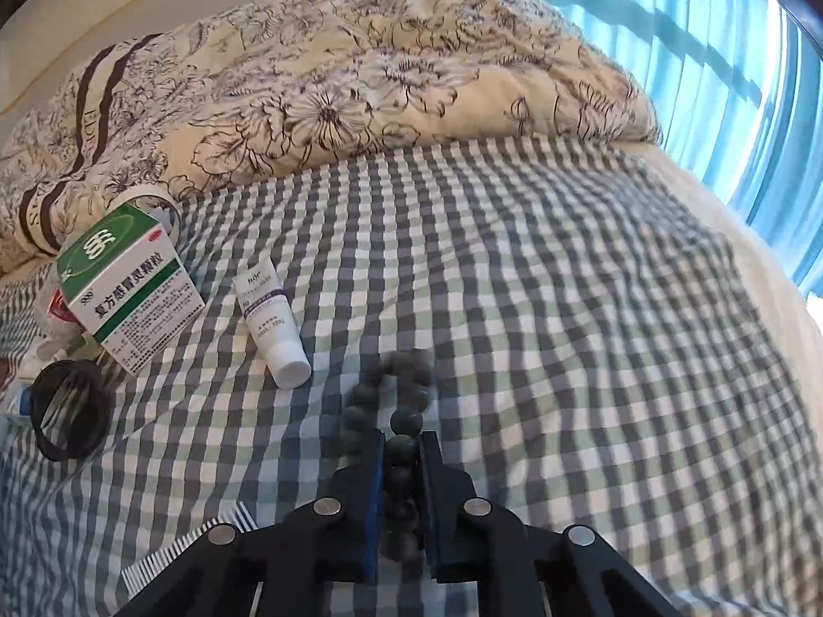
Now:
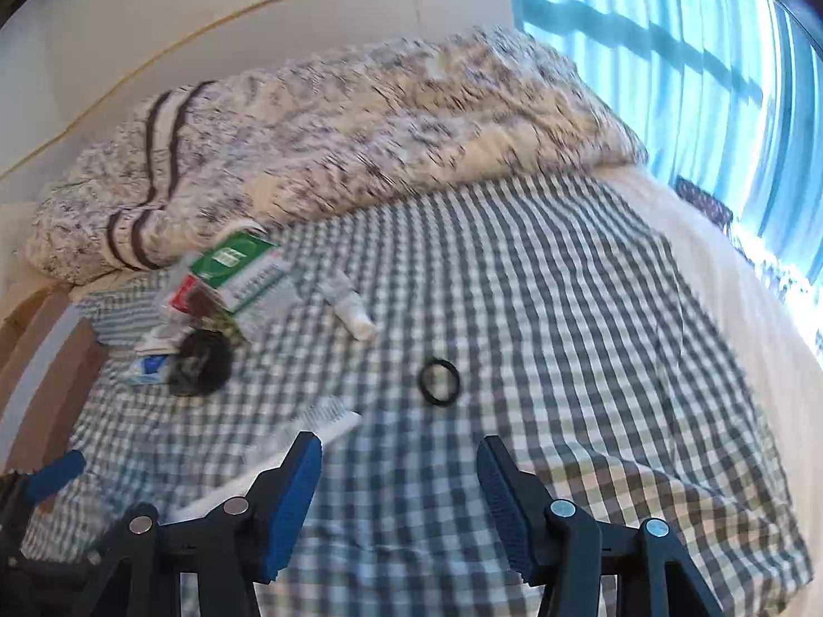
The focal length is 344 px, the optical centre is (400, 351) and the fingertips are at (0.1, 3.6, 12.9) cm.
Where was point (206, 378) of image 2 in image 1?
[76, 433]
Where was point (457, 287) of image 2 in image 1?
[455, 294]
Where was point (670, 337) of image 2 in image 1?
[748, 387]
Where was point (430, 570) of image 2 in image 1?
out of view
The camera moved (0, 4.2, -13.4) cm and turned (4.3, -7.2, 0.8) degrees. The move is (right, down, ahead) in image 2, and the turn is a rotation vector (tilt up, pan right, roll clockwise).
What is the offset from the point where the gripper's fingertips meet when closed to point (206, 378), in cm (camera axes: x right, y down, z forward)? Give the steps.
Match in image 1: (76, 433)
Lens distortion: too large to triangulate
Estimated depth ≈ 29.3 cm
Right of the camera ≈ -18.8 cm
Down from the camera ≈ 2.6 cm
Offset = (right, down, depth) − fingertips = (-18.8, 2.6, 29.3) − (0.1, 3.6, 12.9) = (-18.9, -1.0, 16.4) cm
Between the fingers? no
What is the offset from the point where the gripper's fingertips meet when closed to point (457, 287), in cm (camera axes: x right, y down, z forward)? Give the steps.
Match in image 1: (455, 294)
Lens distortion: small
Without the rotation = (455, 294) rotated by (-4.3, 7.2, -0.8) degrees = (499, 318)
Disparity in x = 499 − 457 = 42 px
Pixels from centre = 499 − 400 = 99 px
Depth = (focal length × move right − pixels from centre × move ahead) / disparity = (344 × 0 − 99 × (-13.4)) / 42 = (0 − (-1326.6)) / 42 = 1326.6 / 42 = 31.6 cm
Right of the camera ≈ 5.4 cm
Down from the camera ≈ -6.0 cm
Offset = (right, down, depth) − fingertips = (5.4, -6.0, 31.6) − (0.1, 3.6, 12.9) = (5.3, -9.6, 18.7) cm
Between the fingers? no
